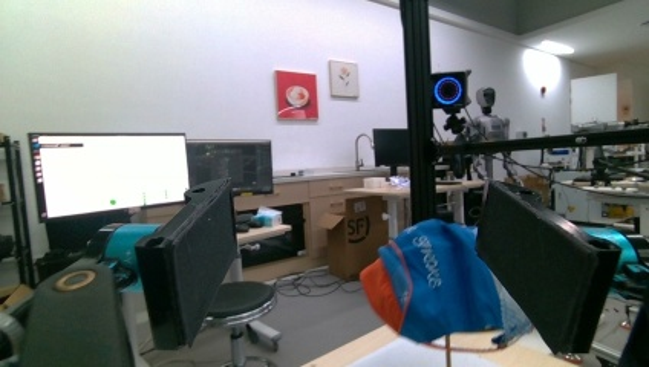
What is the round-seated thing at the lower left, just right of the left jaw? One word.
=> Stool
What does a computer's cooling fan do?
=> It moves air through the computer to carry heat away from its parts.
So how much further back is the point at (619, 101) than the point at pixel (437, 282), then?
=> By about 5.75 m.
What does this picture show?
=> A robot gripper's two dark jaws are around a blue and orange item in a workshop-like room with monitors, tables and a stool.
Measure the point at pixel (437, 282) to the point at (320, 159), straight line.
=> About 3.37 m, straight-line.
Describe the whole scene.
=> Two black gripper pads frame the view, with a blue and orange item between them near a light wooden tabletop. Behind them are screens, a counter with a curved faucet, a cardboard box and loose cables on a grey floor. Two pictures hang on the white wall, and a humanoid robot figure stands to the right.
